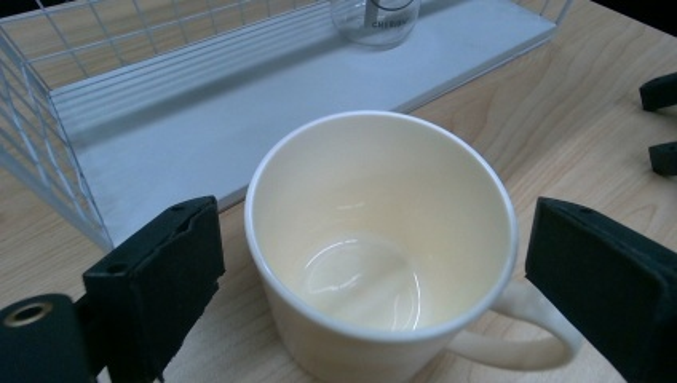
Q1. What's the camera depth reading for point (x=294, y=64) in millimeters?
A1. 267 millimetres.

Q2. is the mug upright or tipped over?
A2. The mug is upright with its open top facing up.

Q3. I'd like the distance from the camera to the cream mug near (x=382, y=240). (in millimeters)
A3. 179 millimetres.

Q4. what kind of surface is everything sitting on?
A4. It's a light wood-grain tabletop.

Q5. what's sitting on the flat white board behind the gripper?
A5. a clear glass with dark lettering

